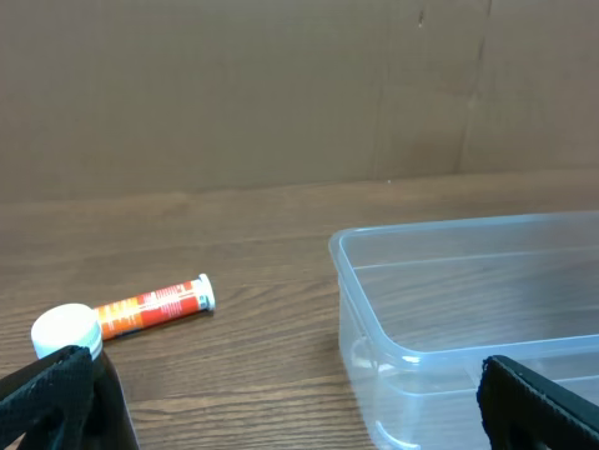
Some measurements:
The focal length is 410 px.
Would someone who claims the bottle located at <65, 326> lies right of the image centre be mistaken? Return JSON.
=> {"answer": "yes"}
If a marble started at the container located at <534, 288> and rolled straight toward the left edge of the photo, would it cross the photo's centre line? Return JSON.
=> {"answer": "yes"}
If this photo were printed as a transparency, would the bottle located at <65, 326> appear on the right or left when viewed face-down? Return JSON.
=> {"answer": "right"}
